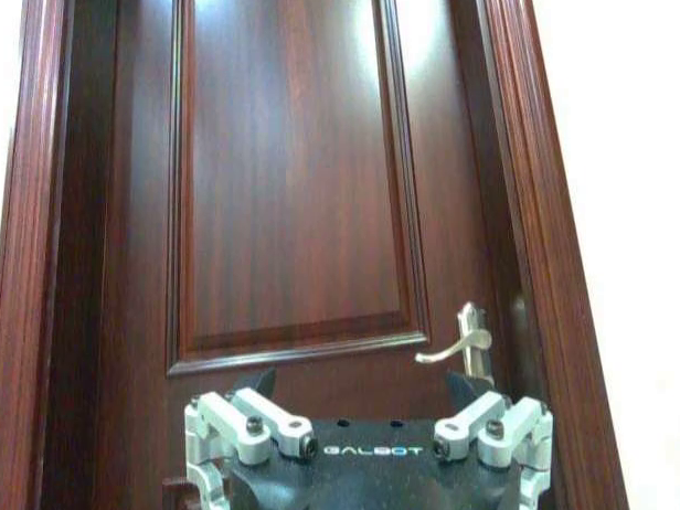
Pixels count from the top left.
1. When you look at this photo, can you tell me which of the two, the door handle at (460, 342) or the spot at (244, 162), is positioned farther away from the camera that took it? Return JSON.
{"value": "spot at (244, 162)"}
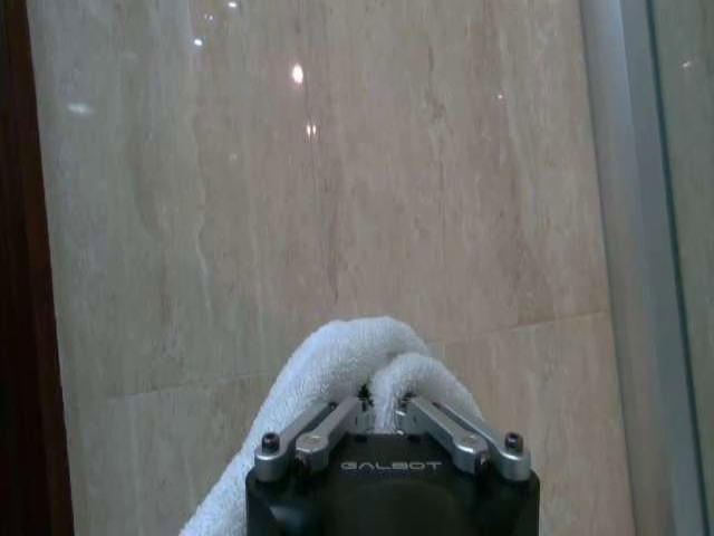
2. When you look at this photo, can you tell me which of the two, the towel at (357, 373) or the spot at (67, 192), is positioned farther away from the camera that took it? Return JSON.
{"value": "spot at (67, 192)"}
